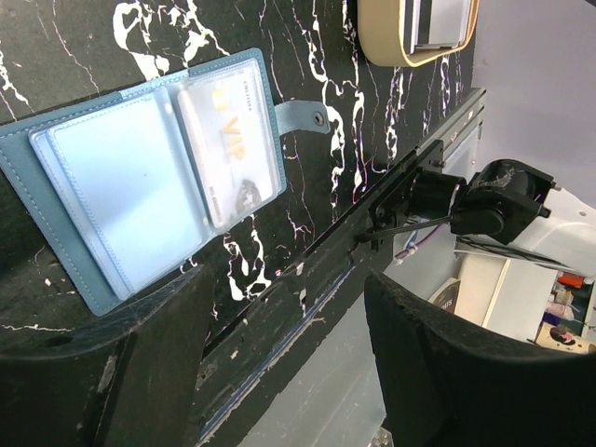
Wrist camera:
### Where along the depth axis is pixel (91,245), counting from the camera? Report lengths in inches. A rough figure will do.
7 in

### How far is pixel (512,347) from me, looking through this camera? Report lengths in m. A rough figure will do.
0.07 m

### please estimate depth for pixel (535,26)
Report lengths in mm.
530 mm

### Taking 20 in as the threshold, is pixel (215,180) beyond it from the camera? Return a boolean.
False

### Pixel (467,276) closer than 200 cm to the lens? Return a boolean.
True

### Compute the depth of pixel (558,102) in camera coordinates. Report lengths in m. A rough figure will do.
0.57 m

